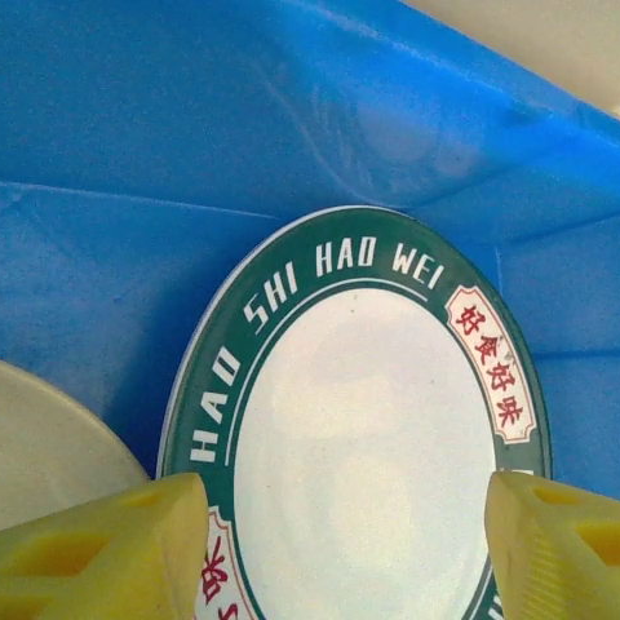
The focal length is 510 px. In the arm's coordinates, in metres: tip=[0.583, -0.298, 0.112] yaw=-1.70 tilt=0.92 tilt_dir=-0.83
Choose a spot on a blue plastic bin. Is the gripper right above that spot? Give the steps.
Blue plastic bin: at (88, 125)
Where the gripper would land: (210, 473)
Error right in the image: about -0.042 m
Error up in the image: about 0.077 m
Image right, in the arm's axes = (cos(yaw), sin(yaw)) = (cos(-1.70), sin(-1.70)) = (-0.129, -0.992)
Image up, in the arm's axes = (-sin(yaw), cos(yaw)) = (0.992, -0.129)
Move = error right * image right + error up * image up = -0.042 * (-0.129, -0.992) + 0.077 * (0.992, -0.129) = (0.082, 0.032) m
New position = tip + move = (0.583, -0.298) + (0.082, 0.032) = (0.665, -0.266) m
Distance to move = sqrt(0.082^2 + 0.032^2) = 0.088 m
Lined up (within 0.02 m)? 0.088 >= 0.02, so no
